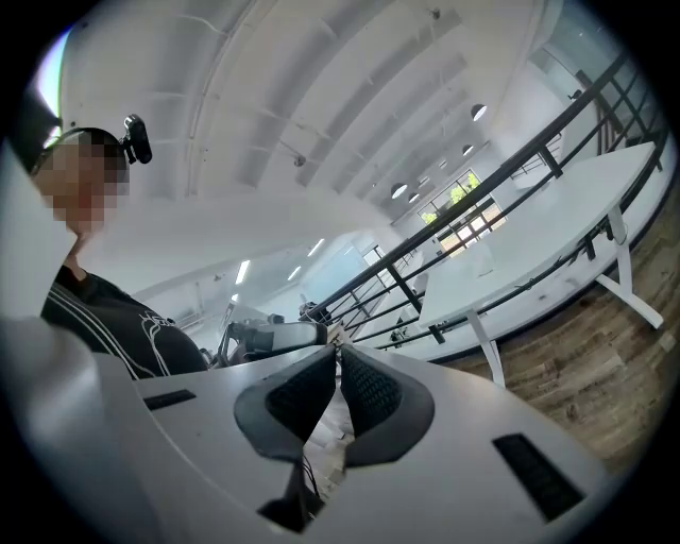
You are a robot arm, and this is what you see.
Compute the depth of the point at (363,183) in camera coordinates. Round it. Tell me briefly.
19 feet, roughly.
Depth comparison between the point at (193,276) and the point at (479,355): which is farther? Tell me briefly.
The point at (193,276), by depth.
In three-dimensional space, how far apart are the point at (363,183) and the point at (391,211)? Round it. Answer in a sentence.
My estimate is 9 feet.
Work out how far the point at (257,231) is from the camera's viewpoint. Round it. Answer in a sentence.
I'd say 9 feet.
